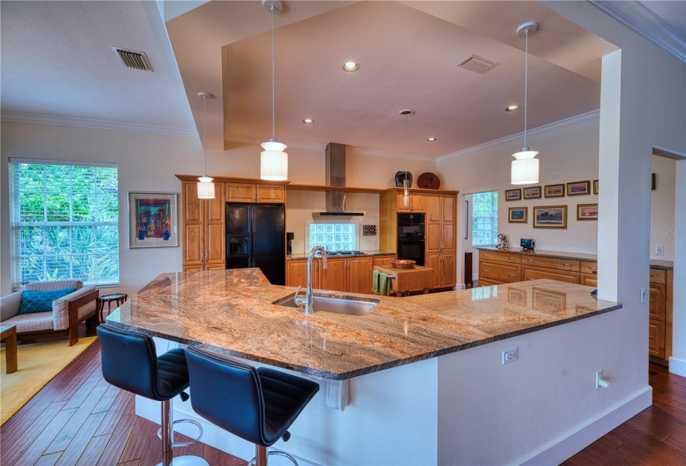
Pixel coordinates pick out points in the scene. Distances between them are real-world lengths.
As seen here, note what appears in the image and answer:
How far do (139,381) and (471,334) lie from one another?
1.57m

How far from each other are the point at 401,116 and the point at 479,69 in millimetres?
1352

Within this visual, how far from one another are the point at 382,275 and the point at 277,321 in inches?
110

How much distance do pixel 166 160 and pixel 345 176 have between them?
9.60 feet

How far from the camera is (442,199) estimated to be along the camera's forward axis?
244 inches

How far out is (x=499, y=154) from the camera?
5332 mm

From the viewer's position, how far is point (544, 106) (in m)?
3.76

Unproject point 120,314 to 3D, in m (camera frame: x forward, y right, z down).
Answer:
(1.75, -1.29, 0.47)

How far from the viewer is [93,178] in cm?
436

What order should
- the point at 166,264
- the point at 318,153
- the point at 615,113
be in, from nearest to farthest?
1. the point at 615,113
2. the point at 166,264
3. the point at 318,153

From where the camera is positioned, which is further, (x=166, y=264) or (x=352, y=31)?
(x=166, y=264)

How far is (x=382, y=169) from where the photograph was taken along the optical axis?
6242 millimetres

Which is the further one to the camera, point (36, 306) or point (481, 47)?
point (36, 306)

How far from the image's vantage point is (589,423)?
6.37 ft

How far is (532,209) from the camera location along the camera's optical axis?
15.8 ft

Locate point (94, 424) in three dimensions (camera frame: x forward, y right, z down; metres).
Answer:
(2.19, -1.81, 1.39)

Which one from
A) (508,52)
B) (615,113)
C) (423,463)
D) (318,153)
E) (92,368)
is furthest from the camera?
(318,153)

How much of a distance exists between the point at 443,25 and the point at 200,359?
8.38ft

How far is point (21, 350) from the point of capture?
11.1 ft

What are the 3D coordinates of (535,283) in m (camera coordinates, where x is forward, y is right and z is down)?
(2.66, 1.70, 0.44)

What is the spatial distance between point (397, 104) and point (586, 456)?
3499 mm

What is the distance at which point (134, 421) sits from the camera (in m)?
2.24

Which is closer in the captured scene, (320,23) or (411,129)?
(320,23)
